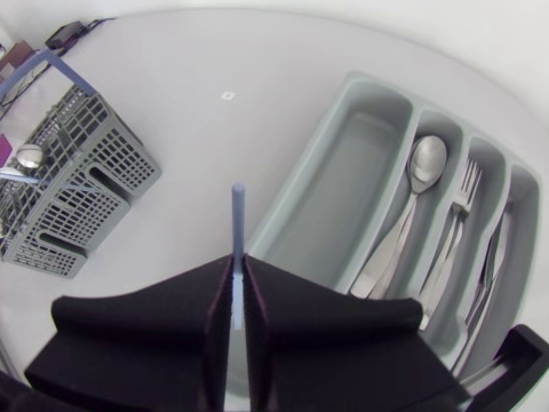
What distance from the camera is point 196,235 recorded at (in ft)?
0.911

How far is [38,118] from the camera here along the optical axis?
1.476 feet

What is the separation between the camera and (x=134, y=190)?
0.290 meters

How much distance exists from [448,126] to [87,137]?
37.9 cm

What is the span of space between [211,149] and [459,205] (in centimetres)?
30.8

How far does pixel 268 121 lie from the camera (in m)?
0.322

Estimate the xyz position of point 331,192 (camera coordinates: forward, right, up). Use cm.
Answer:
(27.4, 6.1, 1.4)

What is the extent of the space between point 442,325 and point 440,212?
0.366 ft

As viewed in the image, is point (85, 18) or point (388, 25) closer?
point (388, 25)

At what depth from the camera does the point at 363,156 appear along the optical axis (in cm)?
28.4

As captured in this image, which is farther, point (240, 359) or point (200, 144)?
point (200, 144)

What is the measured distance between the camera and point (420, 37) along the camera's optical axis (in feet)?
1.156

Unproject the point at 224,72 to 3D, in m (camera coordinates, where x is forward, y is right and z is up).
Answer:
(0.372, -0.075, 0.213)

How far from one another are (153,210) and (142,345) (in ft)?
0.943

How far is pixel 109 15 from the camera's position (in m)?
0.607

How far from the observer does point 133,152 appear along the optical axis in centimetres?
25.6

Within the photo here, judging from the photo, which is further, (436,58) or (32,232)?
(436,58)

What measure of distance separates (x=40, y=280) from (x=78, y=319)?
1.386ft

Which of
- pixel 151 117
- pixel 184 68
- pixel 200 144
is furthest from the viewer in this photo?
pixel 184 68

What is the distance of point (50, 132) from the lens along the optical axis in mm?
217

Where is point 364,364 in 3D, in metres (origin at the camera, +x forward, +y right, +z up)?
(0.039, 0.017, -0.029)

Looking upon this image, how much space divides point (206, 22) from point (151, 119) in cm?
29.1

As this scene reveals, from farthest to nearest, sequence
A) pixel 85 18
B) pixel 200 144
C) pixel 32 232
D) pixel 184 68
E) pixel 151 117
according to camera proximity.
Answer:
pixel 85 18 → pixel 184 68 → pixel 151 117 → pixel 200 144 → pixel 32 232
